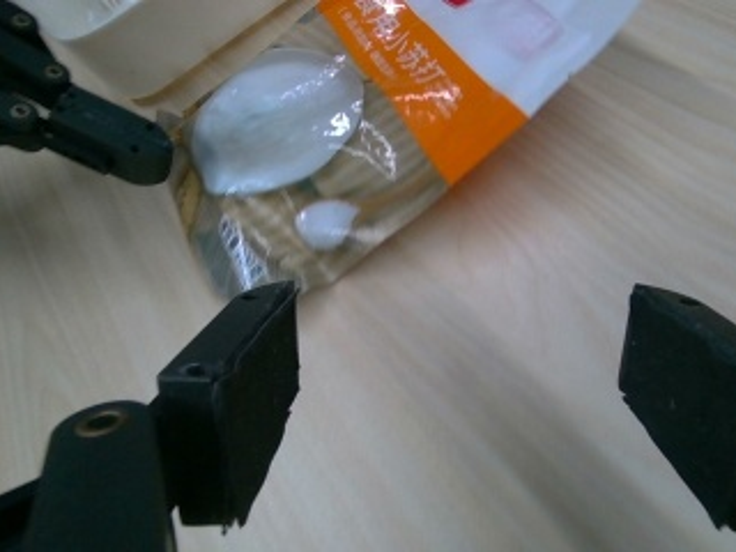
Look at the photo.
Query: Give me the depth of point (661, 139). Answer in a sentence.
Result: Point (661, 139) is at a depth of 7.6 in.
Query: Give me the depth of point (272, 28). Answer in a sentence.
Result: Point (272, 28) is at a depth of 12.1 in.
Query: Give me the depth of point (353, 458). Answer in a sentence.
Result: Point (353, 458) is at a depth of 6.8 in.
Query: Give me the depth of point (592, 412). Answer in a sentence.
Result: Point (592, 412) is at a depth of 6.2 in.
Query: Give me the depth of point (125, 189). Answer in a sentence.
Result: Point (125, 189) is at a depth of 11.0 in.
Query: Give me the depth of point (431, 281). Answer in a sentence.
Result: Point (431, 281) is at a depth of 7.7 in.
